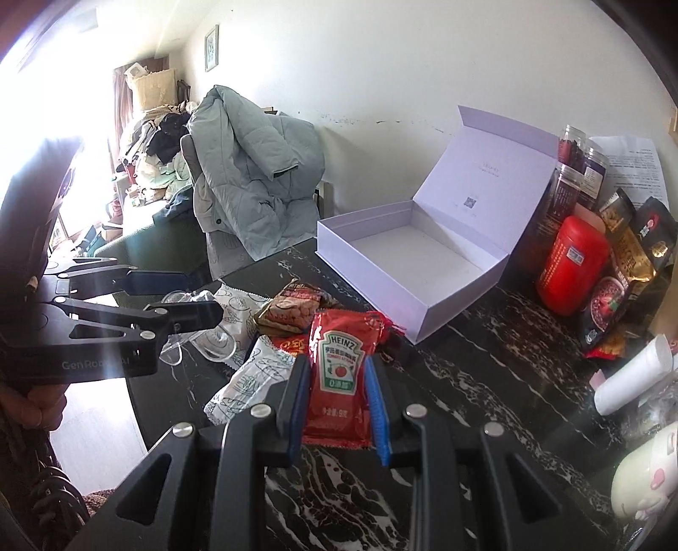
1. Give the depth of the red ketchup packet seen at x=339, y=373 relative to the camera.
about 12.1 cm
2. What depth does the camera see the white box seen at x=407, y=263 at?
about 41.1 cm
3. Tell me which of the surface at x=173, y=369 and the surface at x=298, y=381 is more distant from the lens.
the surface at x=173, y=369
4. What's the camera depth reading for the surface at x=291, y=146?
about 82.6 cm
5. I'd like the distance from the camera to the surface at x=473, y=357.
about 27.7 cm
6. What's the z-distance of the surface at x=490, y=209 from the camera?
about 37.8 cm
7. depth of the surface at x=138, y=394
about 21.8 cm
8. What distance separates the surface at x=513, y=306 from the camera?
about 34.5 cm
